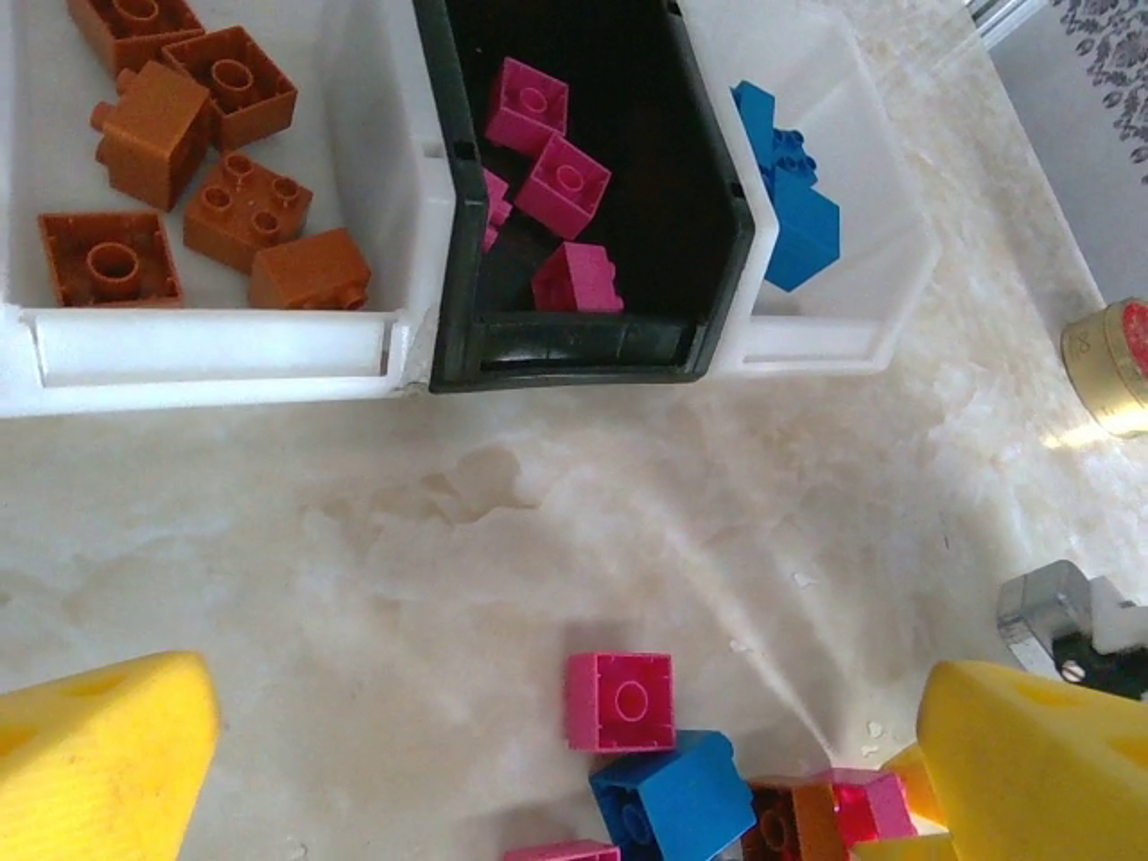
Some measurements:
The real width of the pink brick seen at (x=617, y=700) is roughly 4 cm.
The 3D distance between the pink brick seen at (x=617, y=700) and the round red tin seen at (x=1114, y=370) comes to 46 cm.
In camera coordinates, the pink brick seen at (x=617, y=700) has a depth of 24 cm.
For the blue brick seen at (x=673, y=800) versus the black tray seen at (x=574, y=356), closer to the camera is the blue brick.
